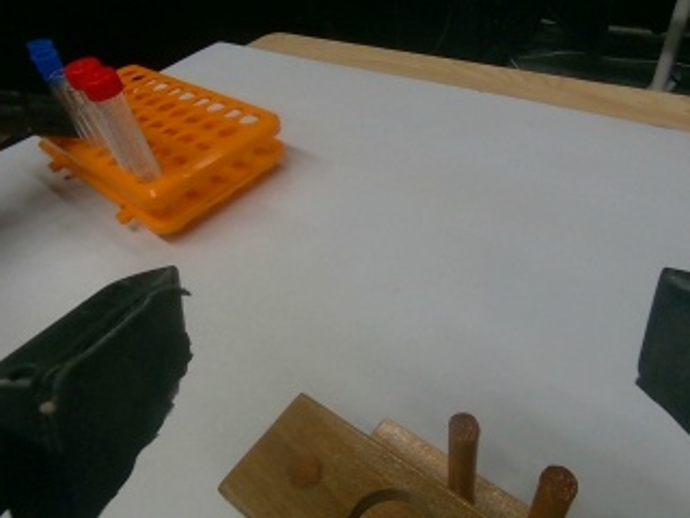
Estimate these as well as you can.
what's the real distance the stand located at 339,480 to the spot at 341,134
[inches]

~13 inches

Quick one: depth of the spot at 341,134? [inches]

~16 inches

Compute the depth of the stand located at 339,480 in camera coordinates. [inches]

~5 inches

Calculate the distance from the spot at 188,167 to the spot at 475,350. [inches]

~9 inches

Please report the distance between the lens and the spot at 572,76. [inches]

~66 inches

